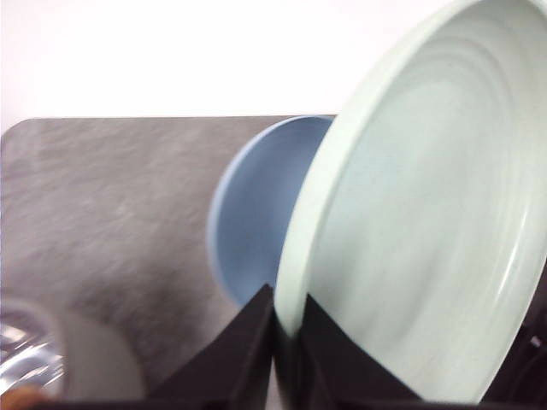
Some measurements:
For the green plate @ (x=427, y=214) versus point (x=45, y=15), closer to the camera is the green plate @ (x=427, y=214).
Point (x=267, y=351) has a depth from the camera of 10 centimeters.
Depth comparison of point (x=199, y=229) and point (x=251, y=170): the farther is point (x=199, y=229).
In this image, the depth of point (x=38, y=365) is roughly 43 centimeters.
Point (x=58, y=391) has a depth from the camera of 31 centimeters.
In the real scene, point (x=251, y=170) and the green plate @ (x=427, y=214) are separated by 18 centimeters, point to point.
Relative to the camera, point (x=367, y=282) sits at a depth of 15 centimeters.
